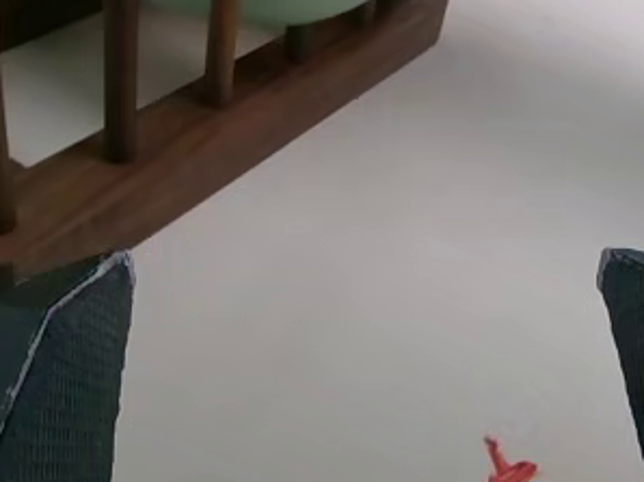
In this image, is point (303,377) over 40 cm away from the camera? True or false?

false

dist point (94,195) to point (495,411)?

10.6 cm

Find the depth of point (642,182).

27.5 cm

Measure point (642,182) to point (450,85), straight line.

7.4 cm

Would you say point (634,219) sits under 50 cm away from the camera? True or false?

true

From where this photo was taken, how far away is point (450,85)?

30.6 cm

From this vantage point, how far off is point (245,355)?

19.6 cm

